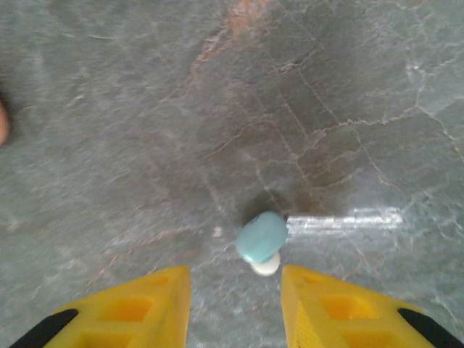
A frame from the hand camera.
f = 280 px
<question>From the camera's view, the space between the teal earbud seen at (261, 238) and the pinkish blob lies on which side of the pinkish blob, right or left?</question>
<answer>right</answer>
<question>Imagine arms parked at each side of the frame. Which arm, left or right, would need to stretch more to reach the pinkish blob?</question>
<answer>right</answer>
